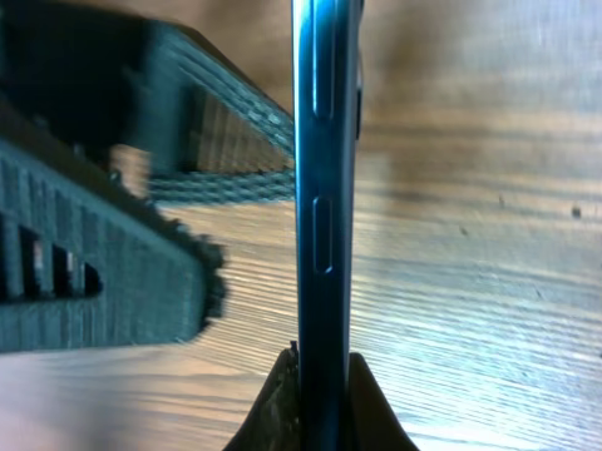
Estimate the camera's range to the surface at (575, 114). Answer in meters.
0.151 m

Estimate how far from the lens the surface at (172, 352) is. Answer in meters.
0.304 m

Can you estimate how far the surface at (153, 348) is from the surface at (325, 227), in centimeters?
29.0 cm

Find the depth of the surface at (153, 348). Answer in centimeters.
31.2 cm

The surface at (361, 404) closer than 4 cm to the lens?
Nope

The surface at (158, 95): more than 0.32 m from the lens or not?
Nope

